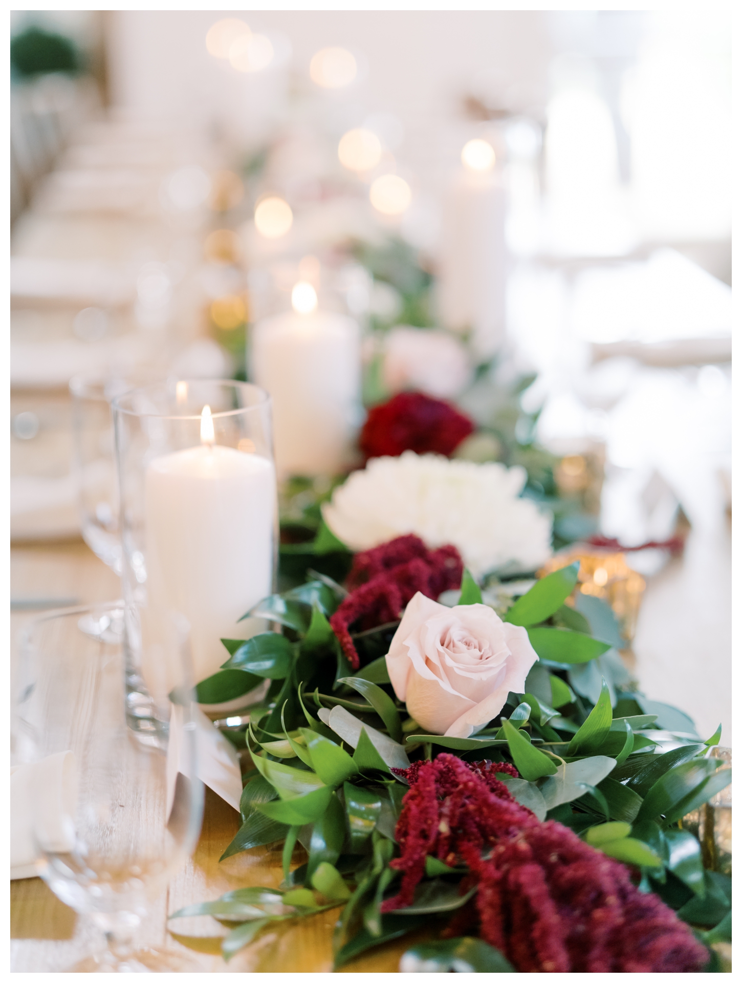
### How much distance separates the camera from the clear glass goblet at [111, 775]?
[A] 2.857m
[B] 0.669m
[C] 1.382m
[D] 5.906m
[B]

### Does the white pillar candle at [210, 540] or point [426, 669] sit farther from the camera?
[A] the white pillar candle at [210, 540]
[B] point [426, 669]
[A]

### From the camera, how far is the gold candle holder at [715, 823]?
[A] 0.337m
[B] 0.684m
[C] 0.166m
[B]

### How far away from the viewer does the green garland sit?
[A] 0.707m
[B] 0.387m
[A]

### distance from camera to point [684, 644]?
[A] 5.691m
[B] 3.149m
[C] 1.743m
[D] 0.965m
[D]

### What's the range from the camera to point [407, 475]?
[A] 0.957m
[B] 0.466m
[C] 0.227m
[A]

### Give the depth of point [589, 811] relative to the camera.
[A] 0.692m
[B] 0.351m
[A]

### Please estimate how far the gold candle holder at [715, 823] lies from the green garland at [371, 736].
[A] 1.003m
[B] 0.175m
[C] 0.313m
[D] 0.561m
[B]

